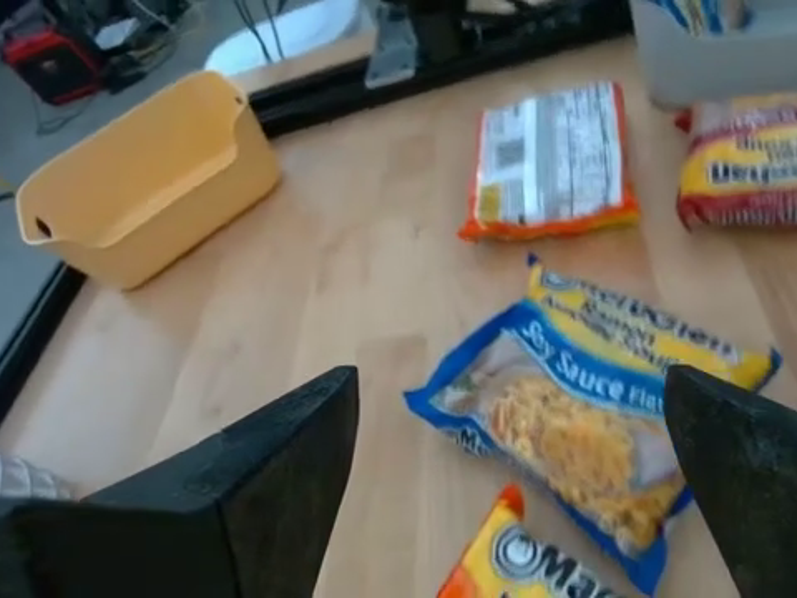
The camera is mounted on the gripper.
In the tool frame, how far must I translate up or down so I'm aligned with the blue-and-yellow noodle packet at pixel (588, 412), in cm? 6.1 down
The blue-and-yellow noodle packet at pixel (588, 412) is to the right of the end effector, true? yes
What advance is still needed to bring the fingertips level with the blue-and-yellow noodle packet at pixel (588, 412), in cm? 9.5
